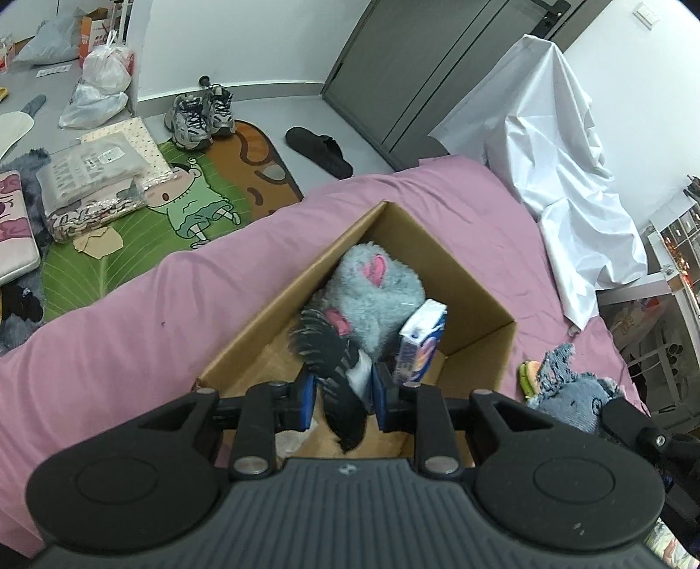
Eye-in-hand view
Prompt: Please estimate how far the point at [484, 414] lies from the blue-and-white packet at [420, 342].
Response: Approximately 13.6 cm

Prompt: The white sheet at [565, 166] or the blue-and-white packet at [420, 342], farther from camera?
Response: The white sheet

Prompt: Less than 10 cm from the camera: is that where the point at [360, 292] is? (Y/N)
Response: N

Prompt: Taking depth into account, what's the distance between the point at [602, 256] and the white sheet at [565, 166]?
Response: Approximately 24.3 cm

Prompt: Estimate the camera's range to the point at [602, 256].
Response: Approximately 60.3 cm

